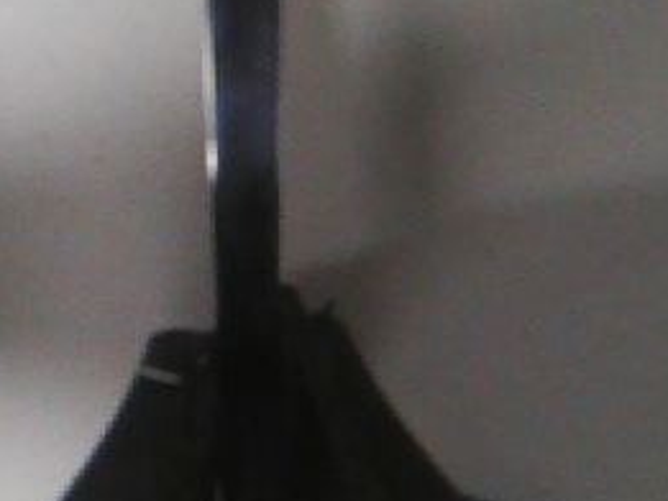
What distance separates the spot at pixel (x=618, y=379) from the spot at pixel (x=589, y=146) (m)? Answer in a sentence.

The distance of the spot at pixel (x=618, y=379) from the spot at pixel (x=589, y=146) is about 0.025 metres.

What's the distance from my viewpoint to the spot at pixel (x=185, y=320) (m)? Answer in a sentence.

The spot at pixel (x=185, y=320) is at a depth of 0.132 metres.

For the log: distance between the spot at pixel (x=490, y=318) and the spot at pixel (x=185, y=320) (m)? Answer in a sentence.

The real-world distance between the spot at pixel (x=490, y=318) and the spot at pixel (x=185, y=320) is approximately 0.031 metres.

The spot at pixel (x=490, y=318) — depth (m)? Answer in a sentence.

Along the camera's viewing axis, the spot at pixel (x=490, y=318) is 0.132 metres out.

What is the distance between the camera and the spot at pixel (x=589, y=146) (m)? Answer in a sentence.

The spot at pixel (x=589, y=146) is at a depth of 0.125 metres.

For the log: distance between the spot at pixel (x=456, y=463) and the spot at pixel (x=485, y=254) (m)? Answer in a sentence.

Between the spot at pixel (x=456, y=463) and the spot at pixel (x=485, y=254), the distance is 0.023 metres.

